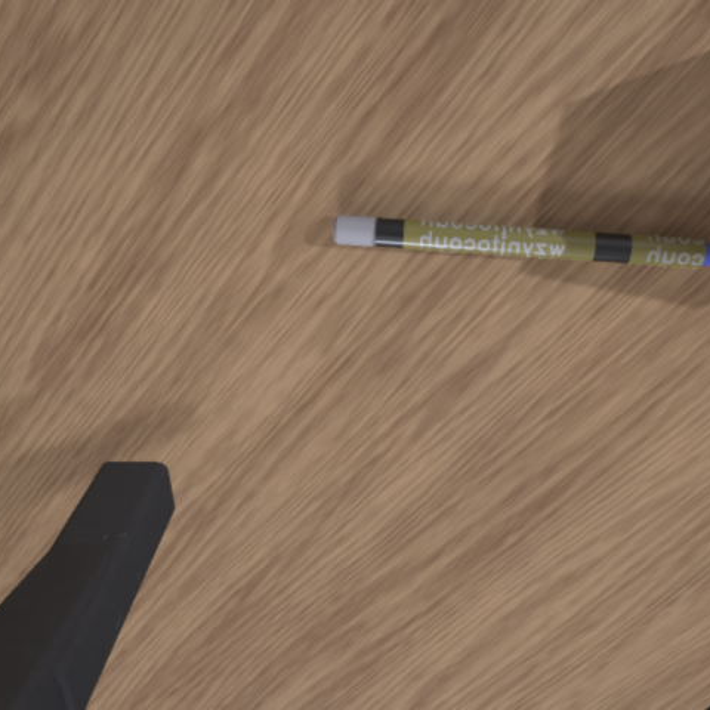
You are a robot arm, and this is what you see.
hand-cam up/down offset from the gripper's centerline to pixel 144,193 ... 0.6 centimetres up
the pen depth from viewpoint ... 21.5 centimetres
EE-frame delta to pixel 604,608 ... 4.6 centimetres to the right, then 14.6 centimetres down, then 11.8 centimetres forward
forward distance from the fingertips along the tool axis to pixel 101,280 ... 12.5 centimetres
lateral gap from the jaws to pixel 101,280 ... 11.4 centimetres to the left
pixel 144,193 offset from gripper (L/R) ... 9.7 centimetres to the left
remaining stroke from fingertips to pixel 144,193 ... 12.5 centimetres
